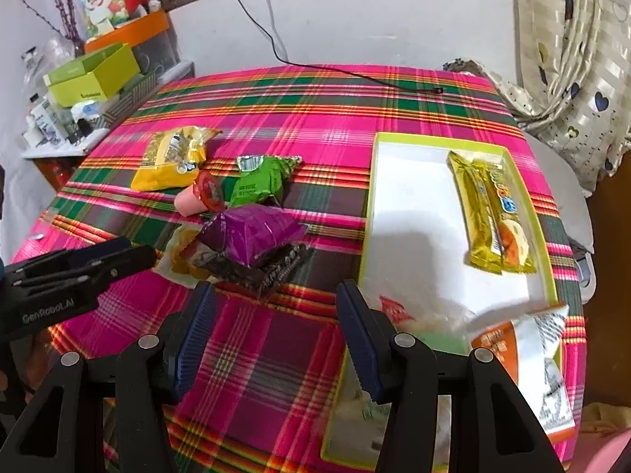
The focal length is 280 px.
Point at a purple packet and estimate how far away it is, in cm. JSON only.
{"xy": [246, 233], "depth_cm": 17.9}
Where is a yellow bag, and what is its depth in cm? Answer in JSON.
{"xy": [173, 157], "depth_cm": 31.5}
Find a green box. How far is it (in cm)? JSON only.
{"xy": [110, 75], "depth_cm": 54.7}
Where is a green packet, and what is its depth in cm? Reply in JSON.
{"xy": [264, 174], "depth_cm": 25.5}
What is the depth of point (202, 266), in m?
0.218
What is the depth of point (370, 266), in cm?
20.7
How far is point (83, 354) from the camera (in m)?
0.203
